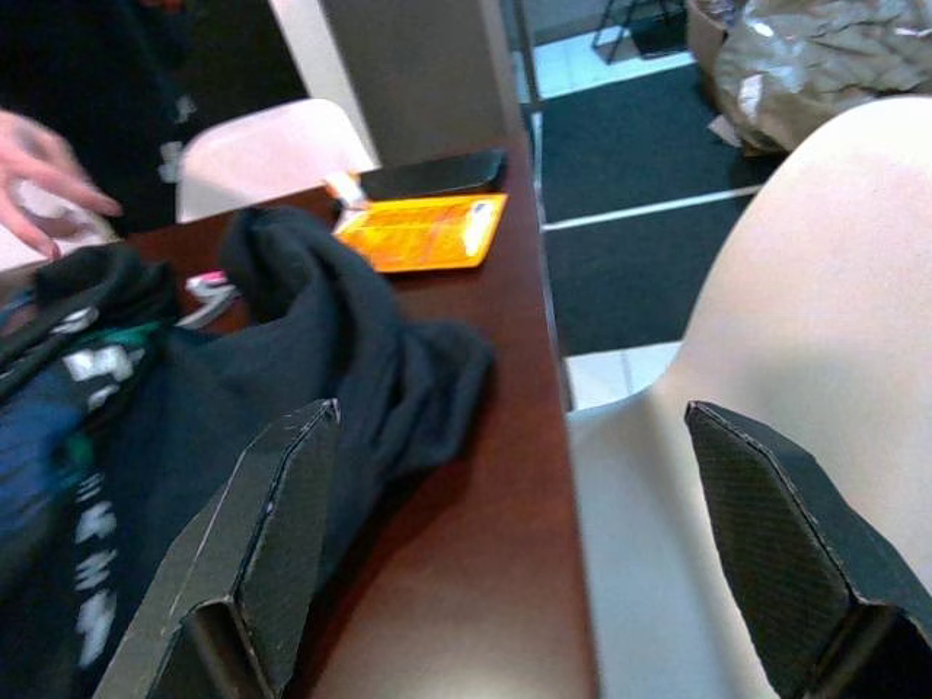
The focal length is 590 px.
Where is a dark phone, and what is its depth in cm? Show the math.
Location: (437, 174)
Edges: (363, 191), (504, 166)
Size in pixels = sqrt((504 - 363)^2 + (191 - 166)^2) = 143 px
True size: about 14.7 cm
Distance from the camera = focal length * true size / size in pixels = 590 * 14.7 / 143 = 60.7 cm
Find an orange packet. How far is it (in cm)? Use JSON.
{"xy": [421, 230], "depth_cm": 49.3}
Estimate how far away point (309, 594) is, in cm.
8.7
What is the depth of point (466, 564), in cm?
24.4
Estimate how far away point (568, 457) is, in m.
0.275
